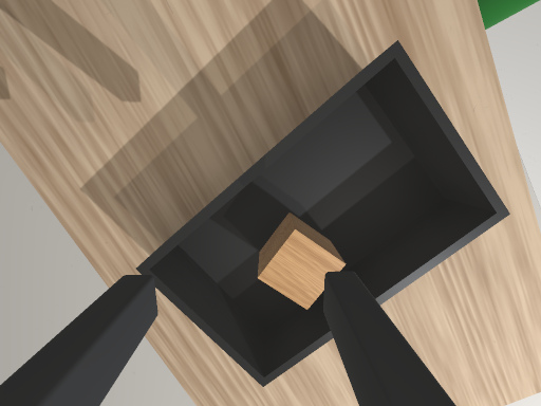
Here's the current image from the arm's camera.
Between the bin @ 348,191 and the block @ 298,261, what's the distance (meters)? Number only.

0.076

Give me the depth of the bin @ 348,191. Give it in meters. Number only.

0.202

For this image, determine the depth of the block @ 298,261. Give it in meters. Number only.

0.167

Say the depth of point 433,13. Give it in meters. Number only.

0.176

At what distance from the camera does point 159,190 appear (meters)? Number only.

0.203

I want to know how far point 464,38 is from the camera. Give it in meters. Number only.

0.180

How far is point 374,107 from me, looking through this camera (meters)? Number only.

0.187

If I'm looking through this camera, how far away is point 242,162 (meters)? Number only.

0.199

